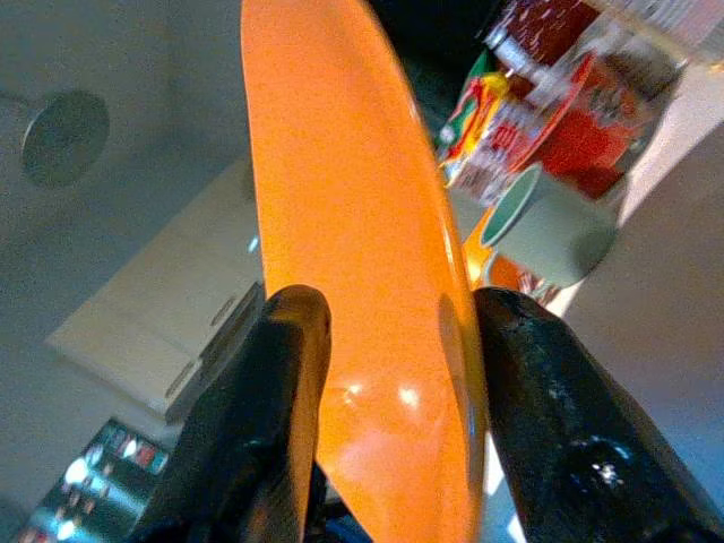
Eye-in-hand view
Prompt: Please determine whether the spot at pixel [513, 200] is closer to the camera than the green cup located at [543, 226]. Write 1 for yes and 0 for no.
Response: 0

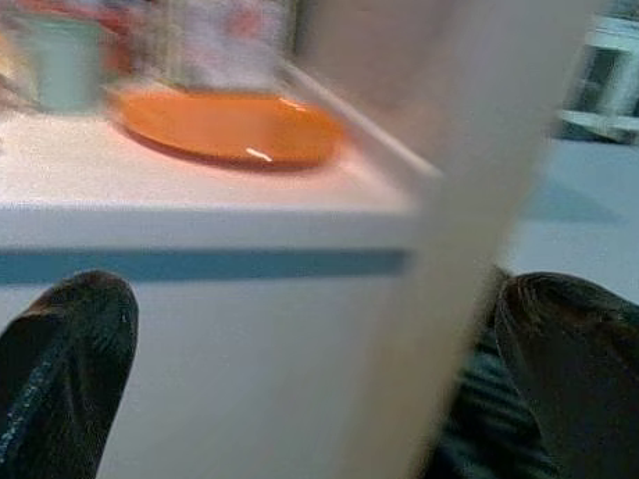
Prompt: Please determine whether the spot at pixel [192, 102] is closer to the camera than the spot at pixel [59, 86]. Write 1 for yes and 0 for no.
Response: 0

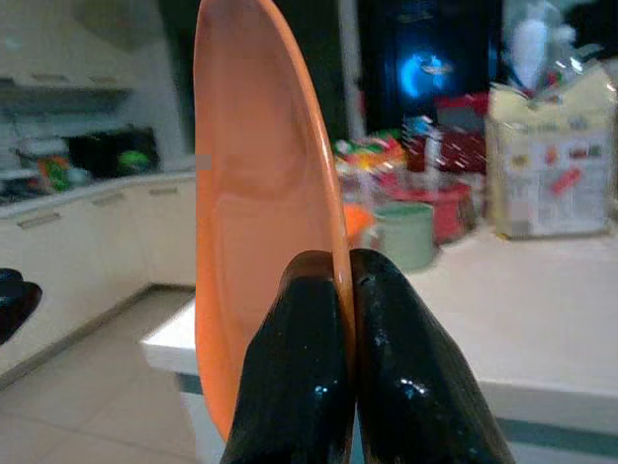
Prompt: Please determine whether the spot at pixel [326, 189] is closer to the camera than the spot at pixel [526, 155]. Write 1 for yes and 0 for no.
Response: 1

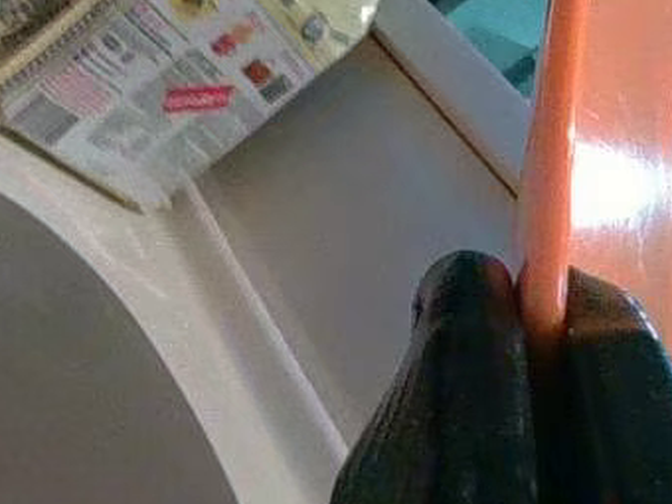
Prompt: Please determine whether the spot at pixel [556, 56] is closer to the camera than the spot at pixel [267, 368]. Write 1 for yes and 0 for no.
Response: 1

